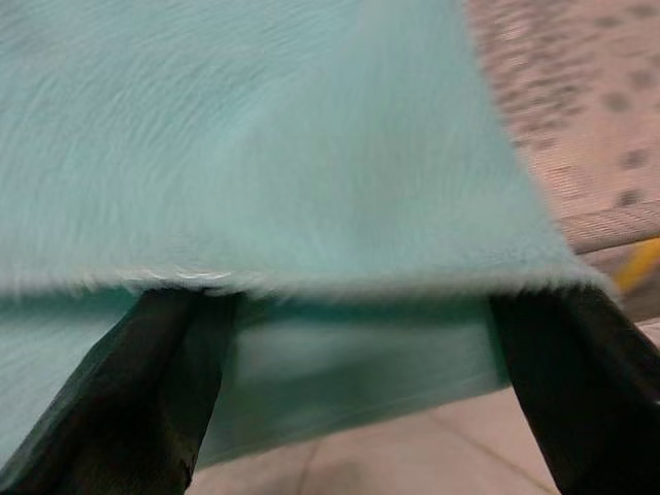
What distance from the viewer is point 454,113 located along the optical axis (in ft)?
0.34

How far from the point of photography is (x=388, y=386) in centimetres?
9.5

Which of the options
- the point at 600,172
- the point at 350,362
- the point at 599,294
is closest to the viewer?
the point at 599,294

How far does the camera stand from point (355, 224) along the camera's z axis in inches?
3.46

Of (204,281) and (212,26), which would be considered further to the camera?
(212,26)

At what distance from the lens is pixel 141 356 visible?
6.0 cm

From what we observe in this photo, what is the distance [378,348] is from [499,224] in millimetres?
37

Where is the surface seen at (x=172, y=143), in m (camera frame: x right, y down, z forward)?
(-0.036, -0.023, 0.095)

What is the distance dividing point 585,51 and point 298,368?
0.458 feet

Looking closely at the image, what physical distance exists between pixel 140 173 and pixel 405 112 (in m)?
0.06

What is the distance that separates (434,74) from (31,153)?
0.10 m

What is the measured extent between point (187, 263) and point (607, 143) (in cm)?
12.8

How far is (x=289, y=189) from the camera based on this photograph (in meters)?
0.09

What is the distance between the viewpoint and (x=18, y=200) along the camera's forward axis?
0.294ft

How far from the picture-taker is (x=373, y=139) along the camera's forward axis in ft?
0.31

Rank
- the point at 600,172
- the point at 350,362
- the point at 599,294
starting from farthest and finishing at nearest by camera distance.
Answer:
the point at 600,172 > the point at 350,362 > the point at 599,294

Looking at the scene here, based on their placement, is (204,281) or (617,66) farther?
(617,66)

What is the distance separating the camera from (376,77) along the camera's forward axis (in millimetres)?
104

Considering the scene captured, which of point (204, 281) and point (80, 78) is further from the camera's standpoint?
point (80, 78)

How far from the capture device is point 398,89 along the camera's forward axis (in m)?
0.10

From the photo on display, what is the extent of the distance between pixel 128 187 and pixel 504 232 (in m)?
0.08

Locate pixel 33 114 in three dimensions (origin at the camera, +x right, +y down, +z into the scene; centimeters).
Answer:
(-6.9, -3.0, 9.7)

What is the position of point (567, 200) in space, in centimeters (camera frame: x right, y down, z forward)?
(6.6, -1.3, 11.7)
